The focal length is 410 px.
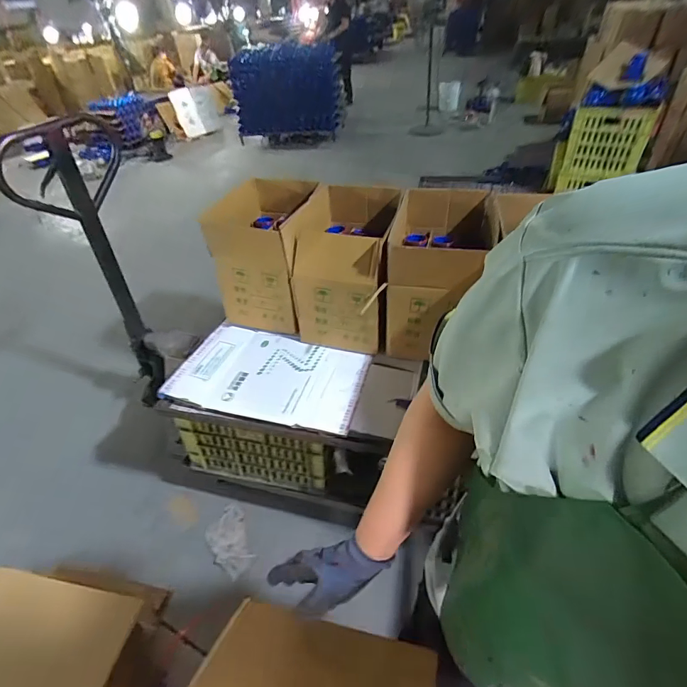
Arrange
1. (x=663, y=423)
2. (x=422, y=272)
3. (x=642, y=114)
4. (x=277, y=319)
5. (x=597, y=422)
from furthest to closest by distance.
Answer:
1. (x=642, y=114)
2. (x=277, y=319)
3. (x=422, y=272)
4. (x=597, y=422)
5. (x=663, y=423)

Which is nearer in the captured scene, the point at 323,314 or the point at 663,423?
the point at 663,423

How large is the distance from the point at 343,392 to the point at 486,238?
732mm

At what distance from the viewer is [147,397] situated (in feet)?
5.359

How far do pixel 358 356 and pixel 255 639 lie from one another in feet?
2.930

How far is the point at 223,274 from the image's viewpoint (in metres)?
1.316

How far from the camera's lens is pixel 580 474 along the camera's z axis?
0.211 m

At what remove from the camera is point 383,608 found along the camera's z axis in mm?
919

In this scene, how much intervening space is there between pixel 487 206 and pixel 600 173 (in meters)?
1.000

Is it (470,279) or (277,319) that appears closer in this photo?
(470,279)

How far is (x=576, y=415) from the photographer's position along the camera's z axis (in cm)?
21.4

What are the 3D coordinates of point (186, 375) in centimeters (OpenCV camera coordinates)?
(-49.6, 10.0, 128.1)

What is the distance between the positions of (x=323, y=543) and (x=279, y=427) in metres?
0.524

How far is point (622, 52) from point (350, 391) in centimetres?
184.6

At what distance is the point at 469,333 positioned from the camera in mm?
286

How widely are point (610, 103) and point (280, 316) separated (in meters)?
1.594

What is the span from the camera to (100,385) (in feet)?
6.516

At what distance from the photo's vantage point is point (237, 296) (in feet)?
4.516

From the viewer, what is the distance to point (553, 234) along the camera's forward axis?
0.201 meters

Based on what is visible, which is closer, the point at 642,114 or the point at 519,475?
the point at 519,475

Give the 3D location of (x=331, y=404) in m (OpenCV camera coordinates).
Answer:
(-0.034, 0.177, 1.185)

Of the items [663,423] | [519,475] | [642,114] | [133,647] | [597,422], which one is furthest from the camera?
[642,114]

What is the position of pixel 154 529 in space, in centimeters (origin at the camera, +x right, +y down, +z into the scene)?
(-63.4, 62.5, 136.1)
